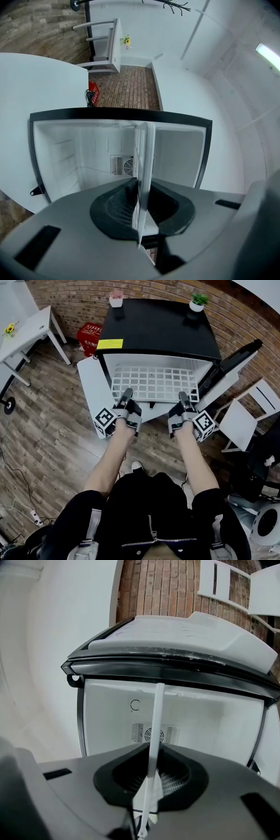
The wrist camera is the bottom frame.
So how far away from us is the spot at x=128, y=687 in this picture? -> 0.172 m
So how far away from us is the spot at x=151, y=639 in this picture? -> 0.118 m
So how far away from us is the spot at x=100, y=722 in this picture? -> 0.228 m
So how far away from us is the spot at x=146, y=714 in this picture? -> 0.368 m
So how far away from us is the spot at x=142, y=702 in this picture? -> 0.367 m
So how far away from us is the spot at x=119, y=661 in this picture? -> 0.119 m
